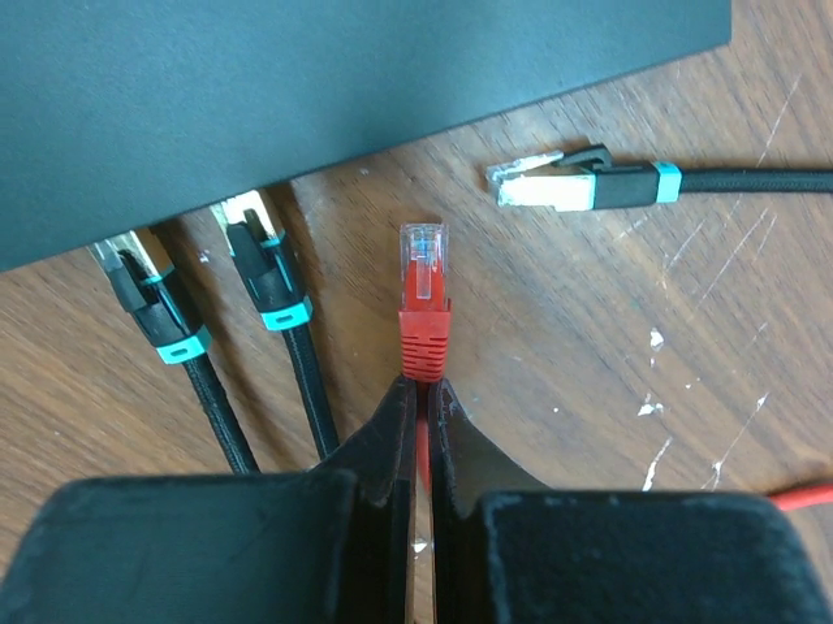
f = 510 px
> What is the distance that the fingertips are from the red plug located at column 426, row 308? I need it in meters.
0.032
